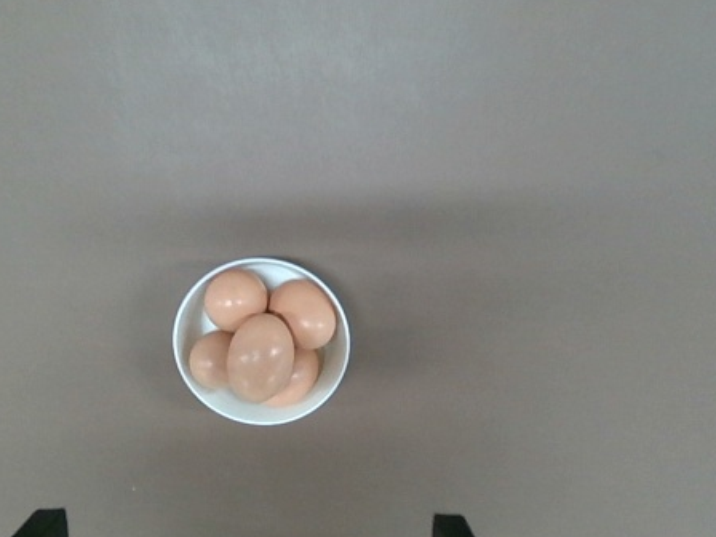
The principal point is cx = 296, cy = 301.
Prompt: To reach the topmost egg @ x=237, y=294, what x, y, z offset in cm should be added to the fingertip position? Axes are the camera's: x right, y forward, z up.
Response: (-2.8, 24.1, 6.4)

